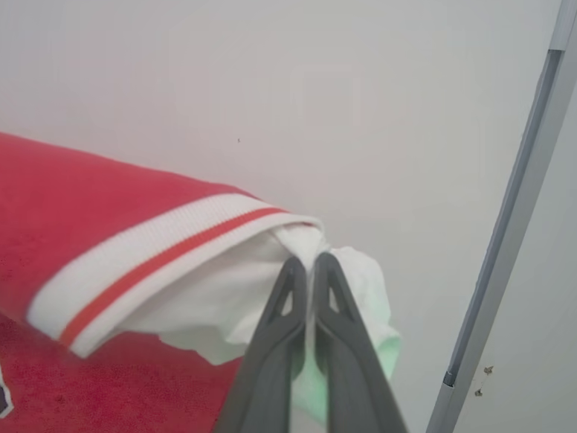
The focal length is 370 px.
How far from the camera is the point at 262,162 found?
0.799ft

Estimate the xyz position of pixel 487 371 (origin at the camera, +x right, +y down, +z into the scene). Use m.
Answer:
(0.241, 0.188, 0.439)

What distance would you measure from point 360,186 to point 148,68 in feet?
0.522

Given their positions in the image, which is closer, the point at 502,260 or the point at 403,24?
the point at 403,24

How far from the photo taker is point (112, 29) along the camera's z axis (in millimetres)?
228

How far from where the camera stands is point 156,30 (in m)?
0.227

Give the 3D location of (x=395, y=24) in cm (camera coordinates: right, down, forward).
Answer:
(6.8, -12.2, 22.5)

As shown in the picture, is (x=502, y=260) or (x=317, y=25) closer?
(x=317, y=25)

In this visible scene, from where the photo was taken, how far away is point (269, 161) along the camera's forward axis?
24.4cm

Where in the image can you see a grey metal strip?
[519, 181]

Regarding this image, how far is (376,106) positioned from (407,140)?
0.032 m

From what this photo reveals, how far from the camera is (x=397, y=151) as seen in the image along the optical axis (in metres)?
0.251

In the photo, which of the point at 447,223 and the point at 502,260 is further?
the point at 502,260

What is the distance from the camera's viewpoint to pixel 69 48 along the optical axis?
233 mm

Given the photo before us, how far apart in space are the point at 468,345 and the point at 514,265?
10.3 cm

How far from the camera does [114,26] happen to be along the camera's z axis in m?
0.228

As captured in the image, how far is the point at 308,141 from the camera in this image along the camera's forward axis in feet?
0.807
